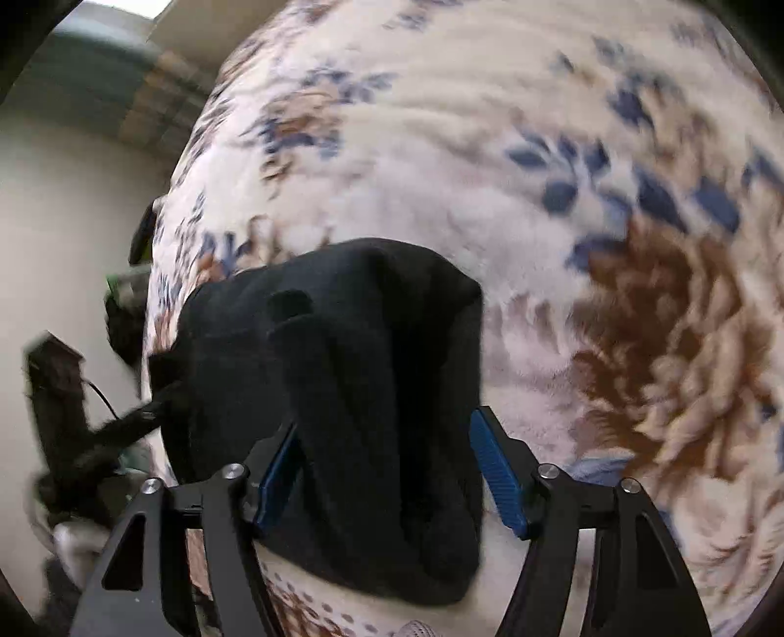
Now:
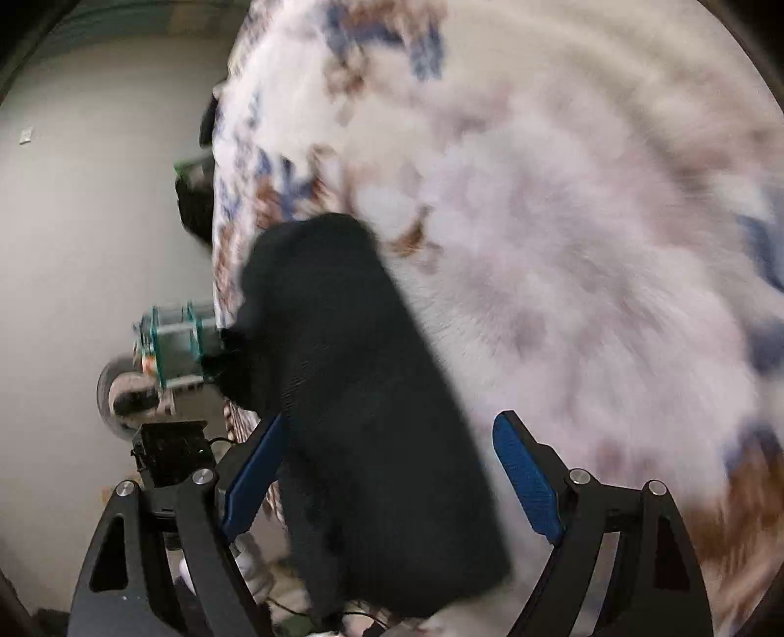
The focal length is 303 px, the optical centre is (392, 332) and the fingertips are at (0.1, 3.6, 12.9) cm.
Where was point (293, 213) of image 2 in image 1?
[232, 268]
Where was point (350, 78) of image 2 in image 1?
[279, 169]
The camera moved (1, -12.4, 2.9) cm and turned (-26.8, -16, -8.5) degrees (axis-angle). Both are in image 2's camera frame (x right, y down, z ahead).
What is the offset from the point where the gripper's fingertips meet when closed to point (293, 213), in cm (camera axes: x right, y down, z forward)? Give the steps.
In image 1: (232, 268)
Lens distortion: noticeable, but triangulation still works here
Without the rotation = (232, 268) rotated by (26.8, 16, 8.5) degrees = (327, 85)
Parallax in y = 85 - 213 = -128 px
Pixels from centre = 85 - 332 = -247 px
Depth = (focal length × move down - pixels from centre × move ahead) / parallax = (303 × (-12.4) - (-247) × 2.9) / (-128) = (-3757.2 - (-716.3)) / (-128) = -3040.9 / (-128) = 23.8 cm
Right of the camera ≈ -8.6 cm
Down from the camera ≈ -10.4 cm
From the fingertips = (right, down, depth) - fingertips = (-8.6, -10.4, 23.8) - (0.1, 3.6, 12.9) = (-8.7, -14.0, 10.9) cm
Would the fingertips close on that exact spot? no
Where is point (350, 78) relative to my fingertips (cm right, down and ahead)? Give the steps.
In image 1: (279, 169)
Lens distortion: too large to triangulate
Estimated depth ≈ 16.2 cm
Right of the camera ≈ -3.2 cm
Down from the camera ≈ -18.8 cm
From the fingertips = (right, down, depth) - fingertips = (-3.2, -18.8, 16.2) - (0.1, 3.6, 12.9) = (-3.3, -22.4, 3.3) cm
Would the fingertips close on that exact spot? no
